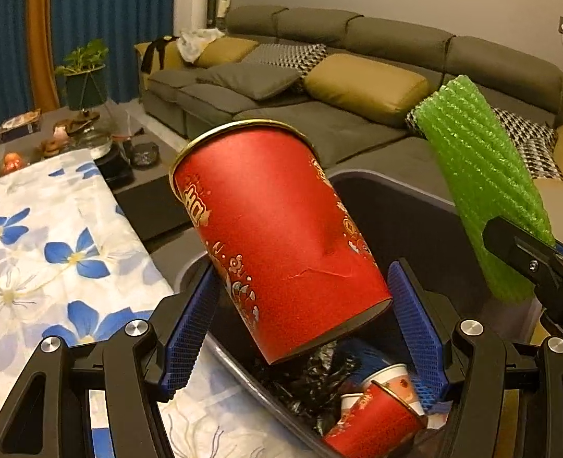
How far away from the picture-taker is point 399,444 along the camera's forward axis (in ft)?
0.742

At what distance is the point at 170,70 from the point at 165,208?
5.509 feet

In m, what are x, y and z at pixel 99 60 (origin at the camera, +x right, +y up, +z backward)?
(-0.774, 0.656, -1.017)

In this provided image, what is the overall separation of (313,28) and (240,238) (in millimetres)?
2114

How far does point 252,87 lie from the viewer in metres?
1.575

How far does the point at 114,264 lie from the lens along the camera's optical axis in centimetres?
28.8

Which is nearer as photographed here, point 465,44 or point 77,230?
point 77,230

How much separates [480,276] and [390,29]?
1693 mm

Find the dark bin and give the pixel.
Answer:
(382, 189)

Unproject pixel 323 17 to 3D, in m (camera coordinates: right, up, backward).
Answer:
(0.254, 1.350, -1.702)

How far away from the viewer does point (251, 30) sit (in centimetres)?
217.8

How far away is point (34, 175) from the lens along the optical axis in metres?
0.413

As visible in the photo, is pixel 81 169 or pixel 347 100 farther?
pixel 347 100

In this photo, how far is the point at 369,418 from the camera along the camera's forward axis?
238 mm

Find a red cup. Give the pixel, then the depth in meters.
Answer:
(280,241), 0.096 meters

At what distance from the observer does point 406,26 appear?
138.7cm

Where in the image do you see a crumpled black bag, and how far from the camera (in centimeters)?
[309, 382], 31.7 centimeters

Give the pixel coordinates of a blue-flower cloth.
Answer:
(22, 251)

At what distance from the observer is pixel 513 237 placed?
11.6 centimetres

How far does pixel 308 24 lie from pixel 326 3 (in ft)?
0.892

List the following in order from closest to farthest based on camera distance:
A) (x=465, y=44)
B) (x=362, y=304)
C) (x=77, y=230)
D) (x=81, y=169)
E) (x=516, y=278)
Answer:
(x=362, y=304) → (x=516, y=278) → (x=77, y=230) → (x=81, y=169) → (x=465, y=44)
